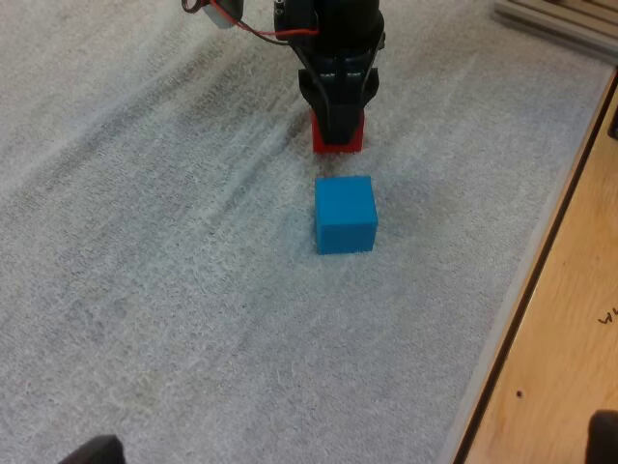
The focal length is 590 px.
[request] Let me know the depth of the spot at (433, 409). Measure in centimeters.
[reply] 38.9cm
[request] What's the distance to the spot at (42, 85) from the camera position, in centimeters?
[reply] 58.3cm
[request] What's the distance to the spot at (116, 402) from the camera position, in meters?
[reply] 0.397m
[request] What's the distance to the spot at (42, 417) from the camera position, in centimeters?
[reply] 39.2cm
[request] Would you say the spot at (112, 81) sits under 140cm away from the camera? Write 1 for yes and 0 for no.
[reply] 1
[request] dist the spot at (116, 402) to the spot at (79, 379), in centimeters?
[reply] 3.3cm
